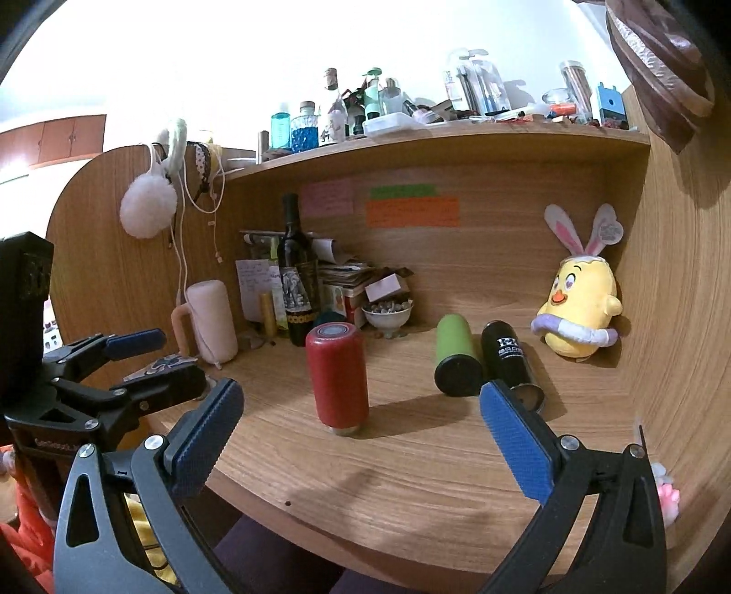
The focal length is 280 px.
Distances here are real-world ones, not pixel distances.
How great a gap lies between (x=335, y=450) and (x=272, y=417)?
0.354 feet

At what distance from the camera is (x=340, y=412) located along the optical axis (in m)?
0.287

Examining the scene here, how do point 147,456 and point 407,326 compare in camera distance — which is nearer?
point 147,456

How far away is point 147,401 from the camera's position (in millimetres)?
101

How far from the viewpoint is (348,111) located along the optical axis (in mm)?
462

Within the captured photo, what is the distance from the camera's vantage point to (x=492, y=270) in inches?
21.11

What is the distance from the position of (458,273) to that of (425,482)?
441mm

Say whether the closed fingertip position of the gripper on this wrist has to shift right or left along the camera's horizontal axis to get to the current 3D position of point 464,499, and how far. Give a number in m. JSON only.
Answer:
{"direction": "right", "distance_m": 0.096}

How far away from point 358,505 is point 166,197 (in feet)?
1.690

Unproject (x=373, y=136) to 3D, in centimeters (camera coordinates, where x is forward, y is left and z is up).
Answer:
(34.2, -1.9, 22.9)

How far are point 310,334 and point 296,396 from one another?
0.157 metres

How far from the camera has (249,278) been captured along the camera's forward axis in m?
0.603

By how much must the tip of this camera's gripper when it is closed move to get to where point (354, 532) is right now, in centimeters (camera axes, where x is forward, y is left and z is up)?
(5.2, 0.5, -15.9)

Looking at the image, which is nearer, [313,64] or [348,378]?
[348,378]

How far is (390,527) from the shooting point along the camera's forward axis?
0.604 ft

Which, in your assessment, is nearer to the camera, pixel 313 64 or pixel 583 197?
pixel 583 197

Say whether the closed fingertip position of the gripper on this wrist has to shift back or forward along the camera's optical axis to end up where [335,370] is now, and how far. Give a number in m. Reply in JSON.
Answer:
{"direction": "forward", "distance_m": 0.143}

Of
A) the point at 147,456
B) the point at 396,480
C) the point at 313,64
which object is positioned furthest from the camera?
the point at 313,64

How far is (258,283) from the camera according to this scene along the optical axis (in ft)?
1.970

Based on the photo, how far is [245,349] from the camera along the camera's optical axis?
55.3 cm

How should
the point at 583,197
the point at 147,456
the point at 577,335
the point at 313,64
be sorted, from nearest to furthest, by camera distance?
1. the point at 147,456
2. the point at 577,335
3. the point at 583,197
4. the point at 313,64

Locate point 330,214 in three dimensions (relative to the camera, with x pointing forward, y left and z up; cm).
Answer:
(66.1, 7.2, 21.3)

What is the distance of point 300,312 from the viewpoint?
531mm

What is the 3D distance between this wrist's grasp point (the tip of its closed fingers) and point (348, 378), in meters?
0.154

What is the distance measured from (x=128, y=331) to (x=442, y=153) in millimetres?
629

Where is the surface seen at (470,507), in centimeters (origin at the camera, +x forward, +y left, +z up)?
(19.0, -10.0, -18.5)

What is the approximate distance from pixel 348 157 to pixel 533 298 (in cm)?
45.4
